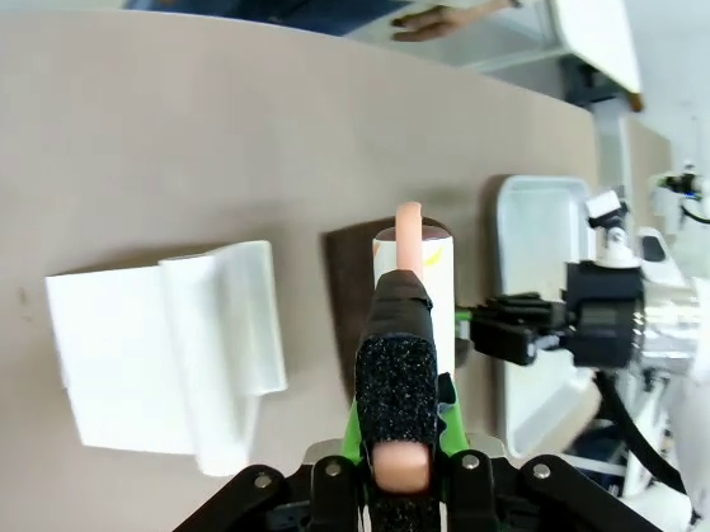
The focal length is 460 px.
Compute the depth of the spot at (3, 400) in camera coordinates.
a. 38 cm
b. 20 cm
b
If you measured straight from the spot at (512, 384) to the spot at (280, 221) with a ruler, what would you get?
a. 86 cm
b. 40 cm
b
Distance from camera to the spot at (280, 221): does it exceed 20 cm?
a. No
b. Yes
b
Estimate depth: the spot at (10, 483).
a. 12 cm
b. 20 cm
b
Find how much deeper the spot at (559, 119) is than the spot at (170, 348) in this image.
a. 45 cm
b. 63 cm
a
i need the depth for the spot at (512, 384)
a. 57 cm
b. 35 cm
a
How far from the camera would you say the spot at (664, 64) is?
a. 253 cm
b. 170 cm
a
